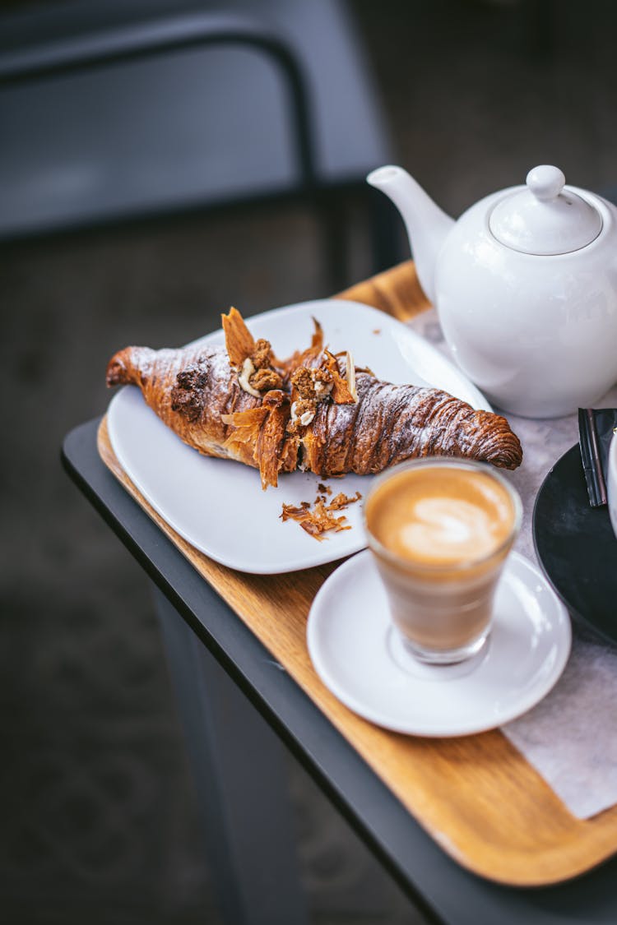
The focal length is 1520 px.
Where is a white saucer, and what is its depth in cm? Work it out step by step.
Pixel: (431, 689)
Endpoints: (309, 650), (566, 658)
Size in the image = sqrt((566 - 309)^2 + (658 - 650)^2) = 257 px
Actual size: about 11.6 cm
Distance = focal length * actual size / size in the image = 1520 * 11.6 / 257 = 68.6 cm
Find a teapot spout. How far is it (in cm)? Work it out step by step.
Pixel: (416, 220)
Endpoints: (388, 164), (433, 302)
Size in the image = sqrt((433 - 388)^2 + (302 - 164)^2) = 145 px
Actual size: about 8.0 cm
Distance = focal length * actual size / size in the image = 1520 * 8.0 / 145 = 83.9 cm
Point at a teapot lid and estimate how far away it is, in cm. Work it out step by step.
Pixel: (545, 216)
Endpoints: (490, 214), (601, 219)
Size in the image = sqrt((601 - 490)^2 + (219 - 214)^2) = 111 px
Actual size: about 5.6 cm
Distance = focal length * actual size / size in the image = 1520 * 5.6 / 111 = 76.7 cm
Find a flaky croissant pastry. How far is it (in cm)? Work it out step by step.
Pixel: (304, 408)
Endpoints: (107, 375), (521, 450)
Size in the image = sqrt((521 - 107)^2 + (450 - 375)^2) = 421 px
Actual size: about 21.8 cm
Distance = focal length * actual size / size in the image = 1520 * 21.8 / 421 = 78.7 cm
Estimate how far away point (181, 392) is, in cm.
81.0
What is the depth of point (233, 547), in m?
0.75
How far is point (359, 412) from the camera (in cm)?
78.4
